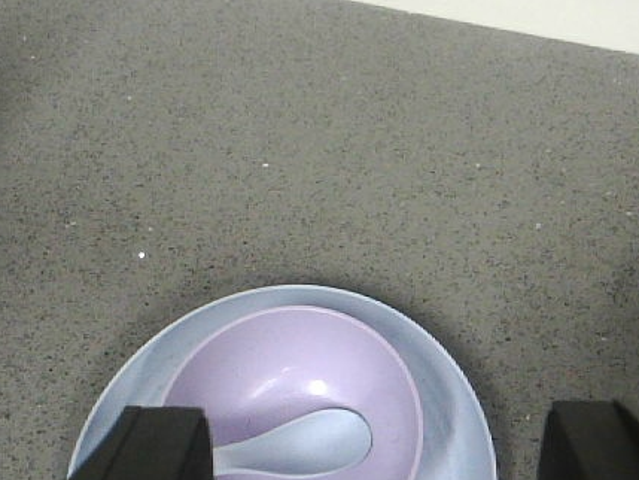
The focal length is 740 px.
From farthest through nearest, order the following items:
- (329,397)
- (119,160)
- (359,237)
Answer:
(119,160)
(359,237)
(329,397)

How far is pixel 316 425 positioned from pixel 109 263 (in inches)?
7.35

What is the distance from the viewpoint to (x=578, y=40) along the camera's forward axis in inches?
22.71

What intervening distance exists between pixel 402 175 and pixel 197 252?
15.2 centimetres

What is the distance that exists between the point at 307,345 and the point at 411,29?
12.30 inches

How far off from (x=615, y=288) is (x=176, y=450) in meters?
0.41

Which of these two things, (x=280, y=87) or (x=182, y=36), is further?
(x=182, y=36)

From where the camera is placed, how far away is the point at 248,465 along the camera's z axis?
1.318 ft

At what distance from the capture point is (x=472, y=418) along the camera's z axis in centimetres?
38.8

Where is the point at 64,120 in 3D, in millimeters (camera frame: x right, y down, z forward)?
(-190, -90, 576)

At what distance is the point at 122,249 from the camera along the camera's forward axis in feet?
1.66

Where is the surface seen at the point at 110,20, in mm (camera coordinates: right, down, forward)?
(-172, -183, 638)

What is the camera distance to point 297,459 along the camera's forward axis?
400 mm

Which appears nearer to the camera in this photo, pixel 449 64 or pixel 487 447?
pixel 487 447

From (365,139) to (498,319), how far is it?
6.78 inches

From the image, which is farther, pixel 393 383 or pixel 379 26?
pixel 379 26

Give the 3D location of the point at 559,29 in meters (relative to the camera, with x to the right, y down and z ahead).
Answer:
(0.189, -0.166, 0.575)

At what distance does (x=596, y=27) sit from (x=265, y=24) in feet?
0.87

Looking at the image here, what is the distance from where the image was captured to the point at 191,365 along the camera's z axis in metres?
0.39

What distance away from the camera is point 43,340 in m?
0.47

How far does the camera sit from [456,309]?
17.93 inches

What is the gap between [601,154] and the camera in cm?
51.5

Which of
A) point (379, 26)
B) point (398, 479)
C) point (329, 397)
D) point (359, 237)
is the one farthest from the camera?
point (379, 26)
